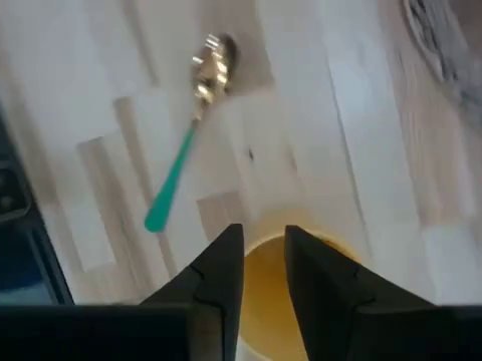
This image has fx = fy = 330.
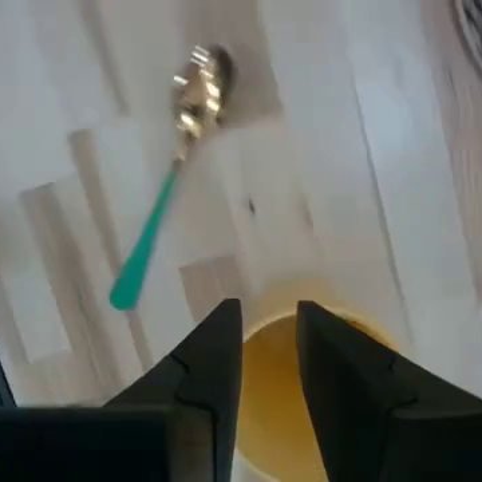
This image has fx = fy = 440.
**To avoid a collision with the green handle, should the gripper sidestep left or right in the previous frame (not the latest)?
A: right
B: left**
A

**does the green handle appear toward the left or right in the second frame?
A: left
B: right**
A

